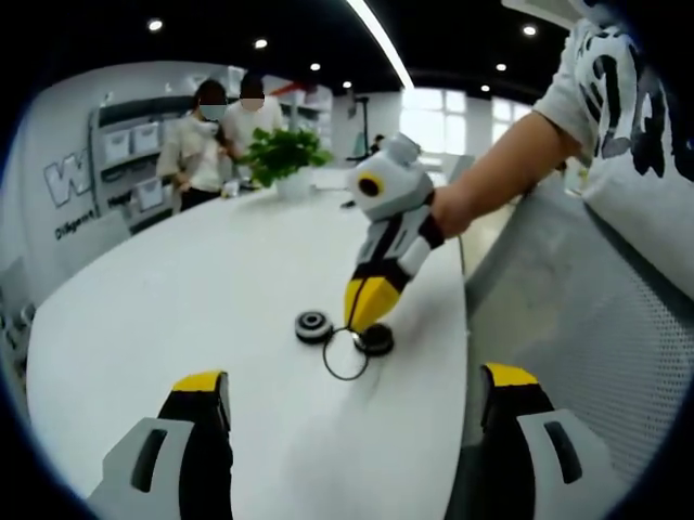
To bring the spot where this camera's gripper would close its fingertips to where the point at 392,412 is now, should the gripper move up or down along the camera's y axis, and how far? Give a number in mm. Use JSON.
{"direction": "down", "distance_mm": 67}

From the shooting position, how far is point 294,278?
362 millimetres

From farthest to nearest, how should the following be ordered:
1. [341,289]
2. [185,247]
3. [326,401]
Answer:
[185,247]
[341,289]
[326,401]

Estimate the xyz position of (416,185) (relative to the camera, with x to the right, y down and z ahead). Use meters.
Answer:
(0.062, -0.077, 0.205)

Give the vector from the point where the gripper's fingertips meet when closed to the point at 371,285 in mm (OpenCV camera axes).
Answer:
(13, -43, 77)

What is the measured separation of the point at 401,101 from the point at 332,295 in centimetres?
524.4

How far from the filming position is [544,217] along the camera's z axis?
202 millimetres

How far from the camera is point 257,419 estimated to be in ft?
0.519

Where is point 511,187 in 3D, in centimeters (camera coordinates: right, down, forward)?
(20.8, -10.3, 23.5)

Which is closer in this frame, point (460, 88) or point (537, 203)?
point (537, 203)

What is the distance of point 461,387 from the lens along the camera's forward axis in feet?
0.600

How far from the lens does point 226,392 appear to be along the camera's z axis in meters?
0.088

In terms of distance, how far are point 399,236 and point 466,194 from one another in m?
0.120

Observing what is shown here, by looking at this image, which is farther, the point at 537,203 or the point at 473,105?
the point at 473,105

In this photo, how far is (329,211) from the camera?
69.5cm

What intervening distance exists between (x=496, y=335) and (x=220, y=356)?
339 mm

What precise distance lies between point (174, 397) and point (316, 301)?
9.79 inches

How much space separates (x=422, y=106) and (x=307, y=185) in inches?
181.85

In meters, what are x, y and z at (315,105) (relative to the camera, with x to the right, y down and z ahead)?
(-0.710, -3.141, 3.660)

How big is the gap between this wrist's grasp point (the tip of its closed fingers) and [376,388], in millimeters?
96

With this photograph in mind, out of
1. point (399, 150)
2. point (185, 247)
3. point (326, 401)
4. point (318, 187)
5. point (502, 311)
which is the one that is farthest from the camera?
point (318, 187)

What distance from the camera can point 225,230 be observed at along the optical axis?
60.2 centimetres

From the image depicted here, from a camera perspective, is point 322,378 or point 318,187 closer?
point 322,378

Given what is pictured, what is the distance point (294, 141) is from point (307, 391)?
0.819m

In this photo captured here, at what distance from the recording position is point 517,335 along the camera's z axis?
0.208 metres

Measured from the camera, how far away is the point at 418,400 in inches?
6.98

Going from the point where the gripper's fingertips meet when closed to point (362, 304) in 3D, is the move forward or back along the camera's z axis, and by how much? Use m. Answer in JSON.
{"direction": "forward", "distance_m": 0.072}
